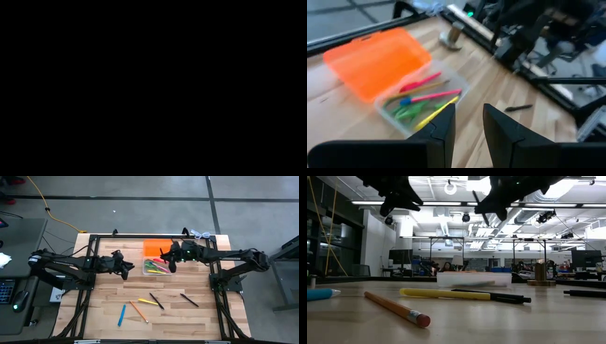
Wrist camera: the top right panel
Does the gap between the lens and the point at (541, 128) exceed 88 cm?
no

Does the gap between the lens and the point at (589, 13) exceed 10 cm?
yes

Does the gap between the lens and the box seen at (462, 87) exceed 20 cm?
yes

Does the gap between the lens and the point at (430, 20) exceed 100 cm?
no

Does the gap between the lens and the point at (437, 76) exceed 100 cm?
no

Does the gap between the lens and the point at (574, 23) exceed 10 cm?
yes

